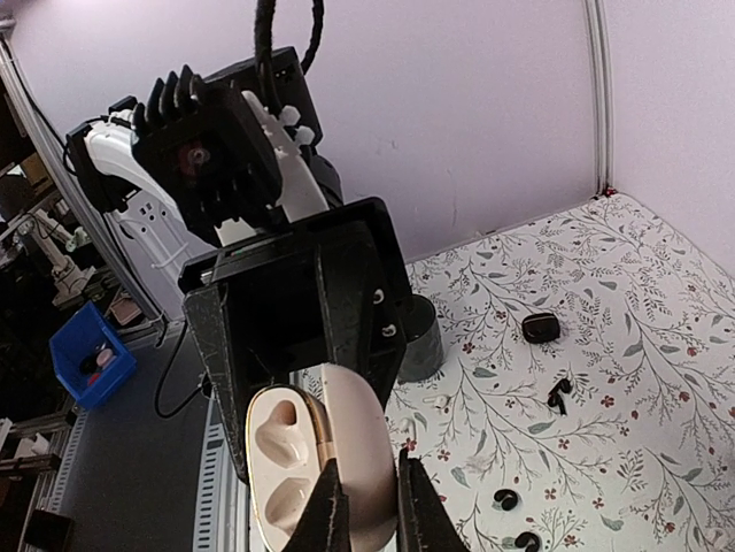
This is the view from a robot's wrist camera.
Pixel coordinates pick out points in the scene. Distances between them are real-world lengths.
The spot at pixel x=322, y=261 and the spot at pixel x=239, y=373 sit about 0.051 m from each other.
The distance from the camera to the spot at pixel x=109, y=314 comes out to 0.901 m.
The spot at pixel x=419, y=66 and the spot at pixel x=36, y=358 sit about 3.609 m from each other.
